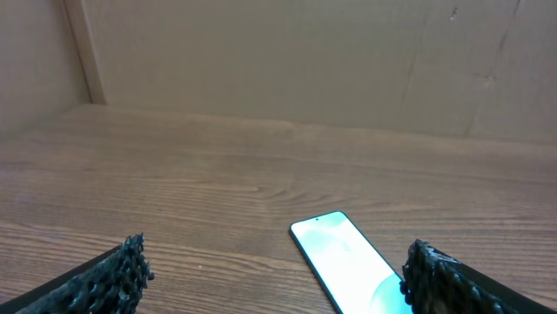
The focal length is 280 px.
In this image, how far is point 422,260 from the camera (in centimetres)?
9.2

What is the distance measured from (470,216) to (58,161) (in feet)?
2.034

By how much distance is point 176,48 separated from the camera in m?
0.579

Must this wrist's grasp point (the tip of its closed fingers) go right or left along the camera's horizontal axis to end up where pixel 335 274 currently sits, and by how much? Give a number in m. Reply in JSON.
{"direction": "right", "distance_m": 0.057}

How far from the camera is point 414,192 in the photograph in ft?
1.364

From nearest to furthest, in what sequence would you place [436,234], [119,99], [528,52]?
1. [436,234]
2. [528,52]
3. [119,99]

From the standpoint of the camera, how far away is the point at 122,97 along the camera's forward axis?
65.1 centimetres

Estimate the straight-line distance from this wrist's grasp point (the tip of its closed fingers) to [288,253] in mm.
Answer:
224

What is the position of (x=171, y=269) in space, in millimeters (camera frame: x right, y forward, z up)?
(-109, 285, -112)

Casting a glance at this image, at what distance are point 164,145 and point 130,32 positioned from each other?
0.261m

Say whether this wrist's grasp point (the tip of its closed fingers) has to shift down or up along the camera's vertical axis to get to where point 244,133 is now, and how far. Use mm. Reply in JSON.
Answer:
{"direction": "up", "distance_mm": 84}

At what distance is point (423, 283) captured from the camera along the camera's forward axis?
0.297ft

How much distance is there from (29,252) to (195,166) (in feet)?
0.731

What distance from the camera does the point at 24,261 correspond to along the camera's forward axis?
0.939 ft

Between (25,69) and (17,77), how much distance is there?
22 mm

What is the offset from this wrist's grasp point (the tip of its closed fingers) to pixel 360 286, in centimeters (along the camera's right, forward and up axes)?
(7.9, 17.4, -8.9)

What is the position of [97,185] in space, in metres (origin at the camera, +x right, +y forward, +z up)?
(-0.259, 0.401, -0.039)

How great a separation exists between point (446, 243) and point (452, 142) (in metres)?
0.309

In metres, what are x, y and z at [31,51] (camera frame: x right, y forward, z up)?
(-0.483, 0.546, 0.209)

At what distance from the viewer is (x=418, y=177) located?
44.9cm

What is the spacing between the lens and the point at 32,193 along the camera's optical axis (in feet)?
1.248

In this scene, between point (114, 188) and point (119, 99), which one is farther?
point (119, 99)

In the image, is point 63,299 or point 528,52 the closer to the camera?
point 63,299

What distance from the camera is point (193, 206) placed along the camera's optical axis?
370 millimetres

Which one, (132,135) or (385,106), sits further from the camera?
(385,106)

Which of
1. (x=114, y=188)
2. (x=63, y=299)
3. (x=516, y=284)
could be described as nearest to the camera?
(x=63, y=299)

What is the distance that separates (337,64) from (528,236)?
401 millimetres
